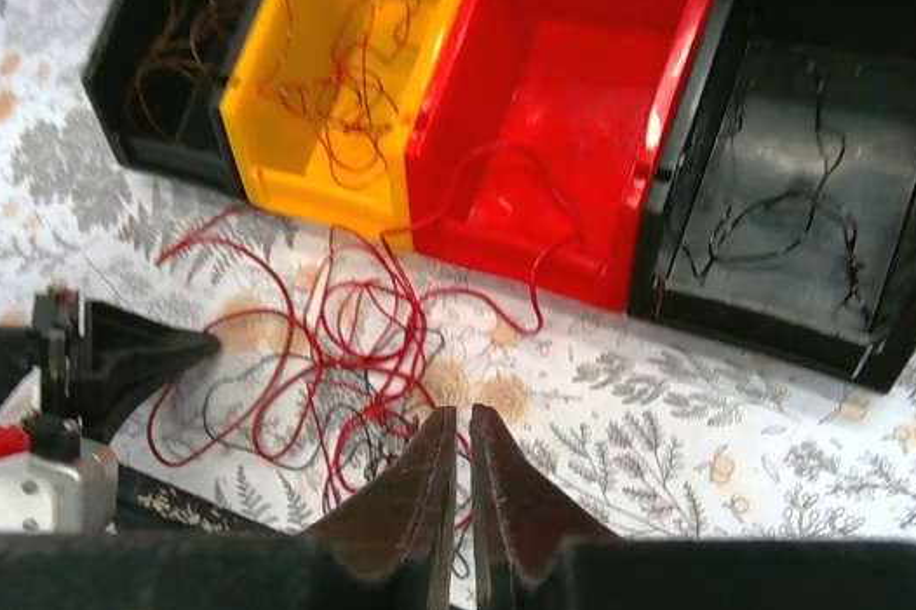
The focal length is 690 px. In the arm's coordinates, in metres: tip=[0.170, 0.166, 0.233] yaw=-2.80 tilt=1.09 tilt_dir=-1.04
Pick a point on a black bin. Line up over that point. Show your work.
Black bin: at (807, 230)
Spot straight below the gripper: (617, 445)
Error right in the picture ≈ 0.099 m
Error up in the picture ≈ 0.105 m
Picture right, in the arm's axes = (cos(yaw), sin(yaw)) = (cos(-2.80), sin(-2.80)) = (-0.942, -0.335)
Picture up, in the arm's axes = (-sin(yaw), cos(yaw)) = (0.335, -0.942)
Move = error right × picture right + error up × picture up = 0.099 × (-0.942, -0.335) + 0.105 × (0.335, -0.942) = (-0.058, -0.132) m
Target = tip + move = (0.170, 0.166) + (-0.058, -0.132) = (0.112, 0.034) m
Length of the move = √((-0.058)² + (-0.132)²) = 0.144 m
Already lined up (within 0.02 m)? 0.144 ≥ 0.02, so no
